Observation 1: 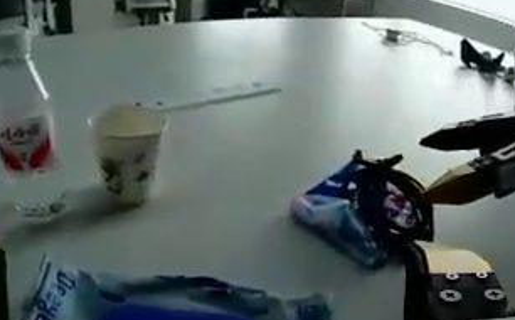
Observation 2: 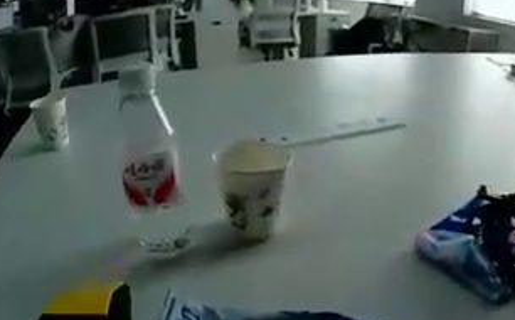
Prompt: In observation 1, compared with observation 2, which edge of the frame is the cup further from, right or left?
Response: right

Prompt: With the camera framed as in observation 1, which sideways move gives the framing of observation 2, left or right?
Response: left

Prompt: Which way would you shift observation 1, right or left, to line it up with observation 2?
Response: right

